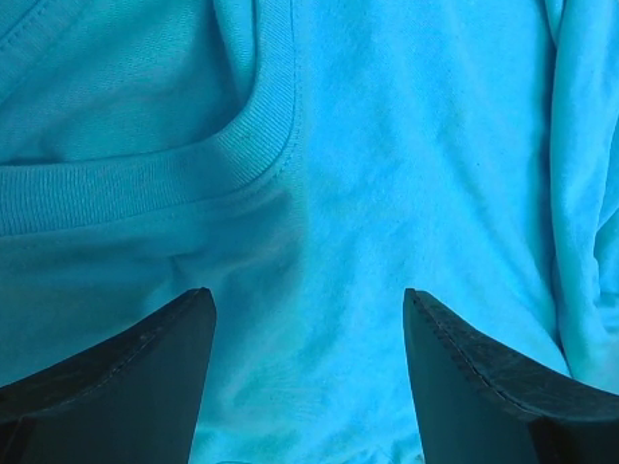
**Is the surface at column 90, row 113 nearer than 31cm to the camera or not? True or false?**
true

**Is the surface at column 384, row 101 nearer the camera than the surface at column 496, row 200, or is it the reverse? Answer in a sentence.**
The surface at column 384, row 101 is nearer the lens.

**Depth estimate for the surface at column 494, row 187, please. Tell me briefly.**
24.2cm, roughly.

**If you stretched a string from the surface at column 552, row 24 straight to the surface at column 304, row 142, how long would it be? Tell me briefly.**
Looks like 14.8cm.

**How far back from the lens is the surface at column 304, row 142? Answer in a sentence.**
The depth is 15.1cm.

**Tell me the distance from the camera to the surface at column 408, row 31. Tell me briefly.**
Depth: 18.1cm.

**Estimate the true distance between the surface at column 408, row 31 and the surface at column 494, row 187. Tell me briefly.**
About 9.4cm.

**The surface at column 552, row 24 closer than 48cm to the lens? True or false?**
true

